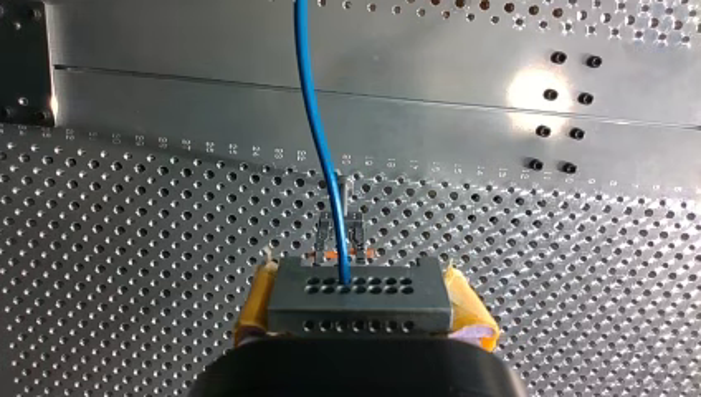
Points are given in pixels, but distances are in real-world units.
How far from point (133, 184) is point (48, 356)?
0.21 m

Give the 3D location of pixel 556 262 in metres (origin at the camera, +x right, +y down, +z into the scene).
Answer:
(0.192, 0.047, 0.471)

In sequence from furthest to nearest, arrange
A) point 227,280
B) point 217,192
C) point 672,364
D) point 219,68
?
1. point 672,364
2. point 227,280
3. point 217,192
4. point 219,68

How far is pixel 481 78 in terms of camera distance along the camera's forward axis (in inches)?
16.51

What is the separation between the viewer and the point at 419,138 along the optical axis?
43.4 cm

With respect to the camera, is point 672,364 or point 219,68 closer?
point 219,68

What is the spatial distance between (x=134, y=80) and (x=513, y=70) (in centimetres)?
31.6

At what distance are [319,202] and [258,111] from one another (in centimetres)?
9.7

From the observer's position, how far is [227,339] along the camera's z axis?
49.3 centimetres

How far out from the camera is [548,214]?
0.46m

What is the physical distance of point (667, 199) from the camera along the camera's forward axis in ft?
1.49

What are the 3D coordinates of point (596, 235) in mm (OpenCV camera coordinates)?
(226, 22, 463)

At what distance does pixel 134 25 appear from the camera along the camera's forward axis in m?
0.40

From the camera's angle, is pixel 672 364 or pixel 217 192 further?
pixel 672 364

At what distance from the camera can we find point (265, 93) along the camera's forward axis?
421mm

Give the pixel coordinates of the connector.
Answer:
(359, 301)

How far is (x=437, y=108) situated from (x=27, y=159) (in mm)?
361

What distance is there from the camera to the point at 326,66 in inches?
16.35
